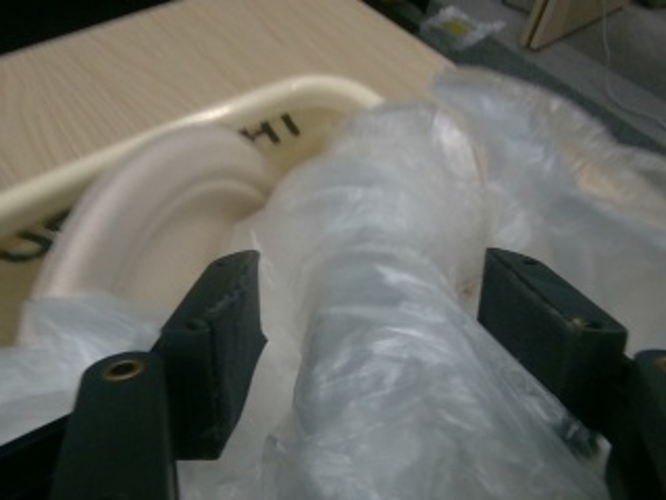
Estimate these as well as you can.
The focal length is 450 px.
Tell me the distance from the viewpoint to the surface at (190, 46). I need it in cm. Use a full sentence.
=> From the viewpoint of this photo, the surface at (190, 46) is 42.3 cm away.
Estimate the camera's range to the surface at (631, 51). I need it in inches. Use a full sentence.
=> From the viewpoint of this photo, the surface at (631, 51) is 62.2 in away.
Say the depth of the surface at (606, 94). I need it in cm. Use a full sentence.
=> The distance between the lens and the surface at (606, 94) is 144.3 cm.
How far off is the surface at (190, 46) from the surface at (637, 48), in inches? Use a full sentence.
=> Measured point to point, the surface at (637, 48) and the surface at (190, 46) are 69.0 in apart.
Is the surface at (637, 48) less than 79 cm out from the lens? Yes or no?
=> no
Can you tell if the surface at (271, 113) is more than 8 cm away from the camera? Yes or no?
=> yes
